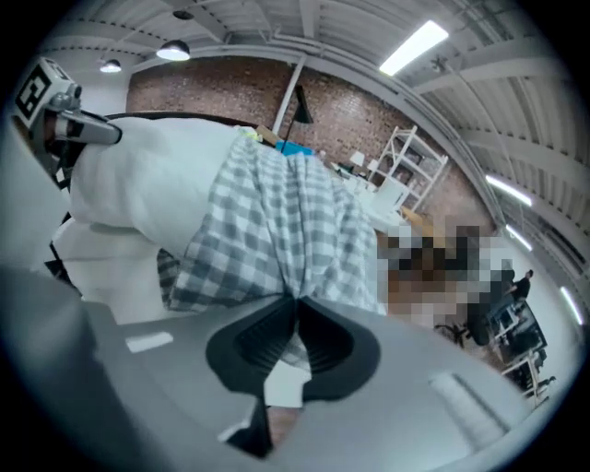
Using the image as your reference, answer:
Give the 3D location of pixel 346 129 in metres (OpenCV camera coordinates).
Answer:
(0.955, -1.925, 2.244)

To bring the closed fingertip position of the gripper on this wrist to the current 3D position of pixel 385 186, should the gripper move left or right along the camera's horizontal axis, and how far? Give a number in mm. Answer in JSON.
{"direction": "right", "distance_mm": 576}

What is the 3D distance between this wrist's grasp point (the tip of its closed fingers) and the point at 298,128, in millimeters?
3011

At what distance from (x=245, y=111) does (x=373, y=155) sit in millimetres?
2752

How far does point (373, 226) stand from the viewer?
2.562 ft

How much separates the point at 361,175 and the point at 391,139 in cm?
100.1

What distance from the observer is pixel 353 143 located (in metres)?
2.363

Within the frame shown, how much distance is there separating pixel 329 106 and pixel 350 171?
1.383 metres

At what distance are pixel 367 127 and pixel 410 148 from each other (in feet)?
3.475

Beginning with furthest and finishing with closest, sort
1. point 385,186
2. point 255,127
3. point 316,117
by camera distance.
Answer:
point 316,117, point 255,127, point 385,186

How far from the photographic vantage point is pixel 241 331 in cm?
6.3

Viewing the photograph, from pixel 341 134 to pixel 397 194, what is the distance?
7.433 feet

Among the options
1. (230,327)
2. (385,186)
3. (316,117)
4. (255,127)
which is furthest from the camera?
(316,117)

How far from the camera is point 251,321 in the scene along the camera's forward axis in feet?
0.225

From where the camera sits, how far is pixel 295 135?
242.7 centimetres

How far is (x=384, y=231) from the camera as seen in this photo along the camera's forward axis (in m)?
0.797

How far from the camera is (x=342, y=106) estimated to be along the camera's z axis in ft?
6.601

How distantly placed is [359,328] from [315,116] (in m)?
3.070

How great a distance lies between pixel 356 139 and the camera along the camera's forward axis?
2319 mm

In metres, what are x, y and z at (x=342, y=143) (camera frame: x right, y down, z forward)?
(0.903, -1.696, 2.396)

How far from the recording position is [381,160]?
7.811ft

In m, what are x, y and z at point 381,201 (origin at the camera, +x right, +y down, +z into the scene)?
(0.548, -0.184, 0.808)

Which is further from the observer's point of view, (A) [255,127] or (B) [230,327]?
(A) [255,127]

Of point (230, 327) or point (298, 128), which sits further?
point (298, 128)

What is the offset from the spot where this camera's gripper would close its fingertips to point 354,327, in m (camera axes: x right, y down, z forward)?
(0.039, 0.001, -0.042)

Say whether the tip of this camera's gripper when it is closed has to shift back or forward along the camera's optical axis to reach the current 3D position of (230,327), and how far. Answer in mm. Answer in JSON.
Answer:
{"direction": "back", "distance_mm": 43}

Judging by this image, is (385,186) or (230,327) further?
(385,186)
